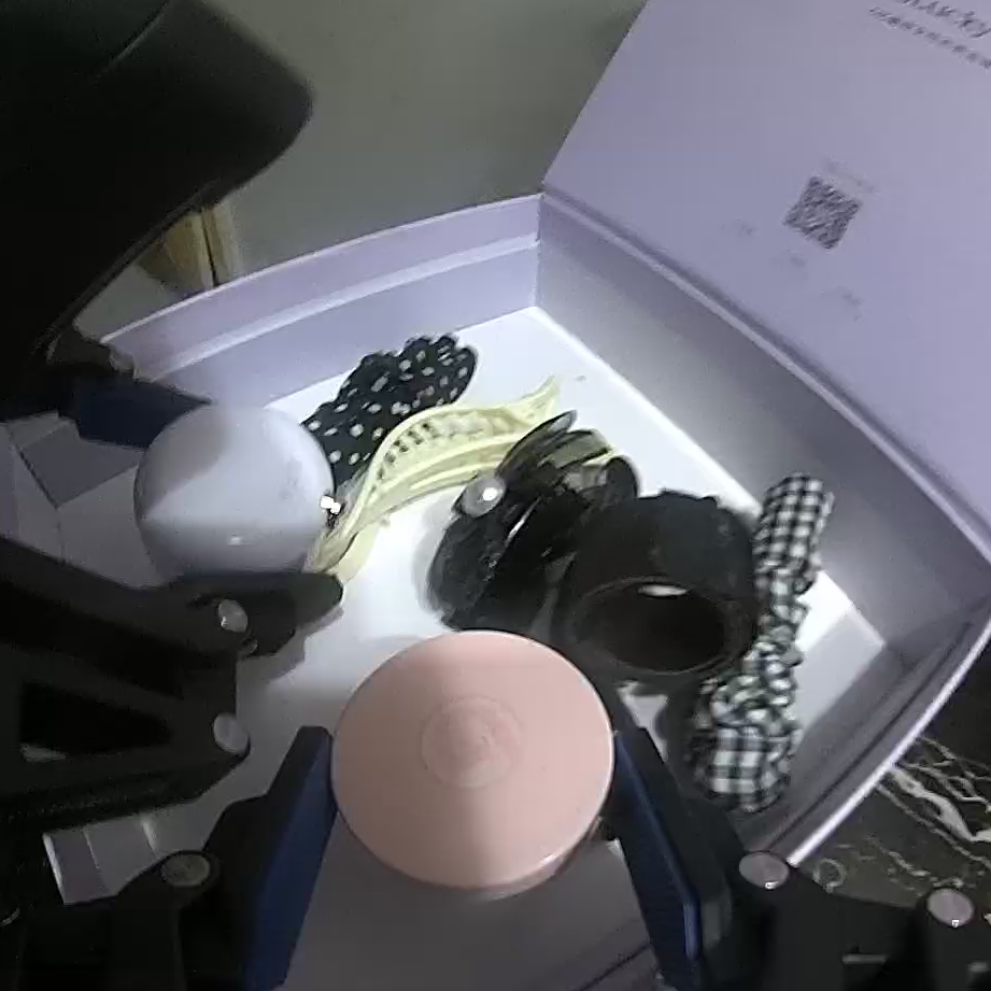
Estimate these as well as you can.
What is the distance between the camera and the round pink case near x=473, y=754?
11.0 cm from the camera.
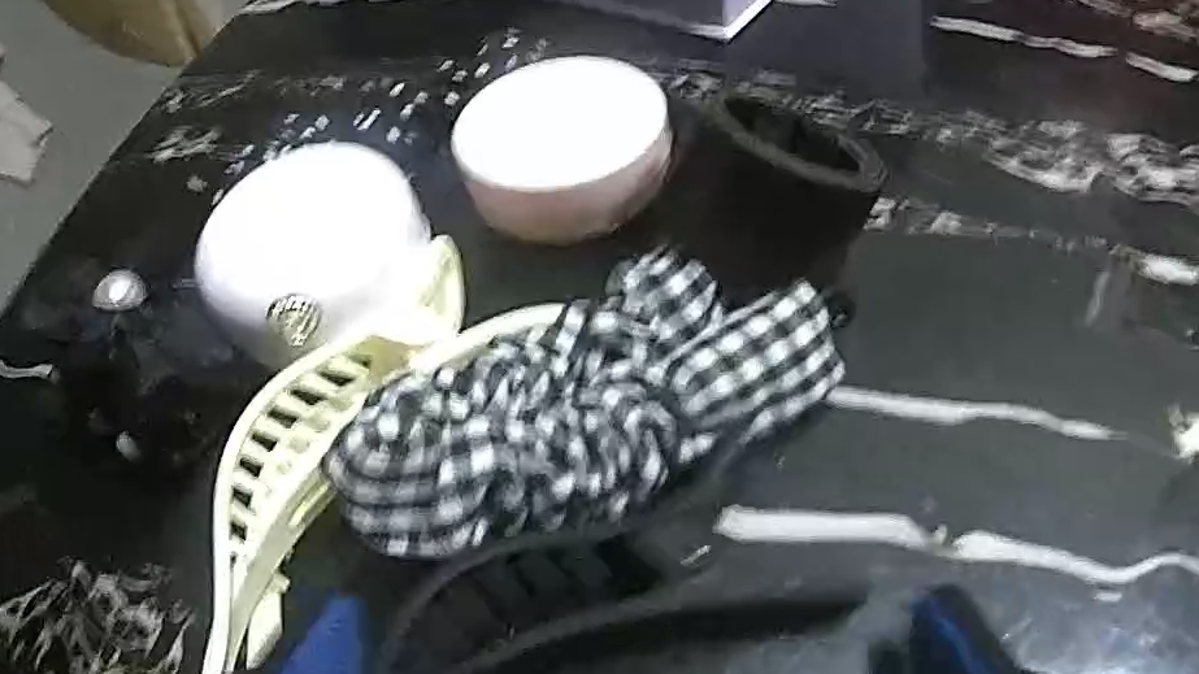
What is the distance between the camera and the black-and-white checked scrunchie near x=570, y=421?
13.1 cm from the camera.
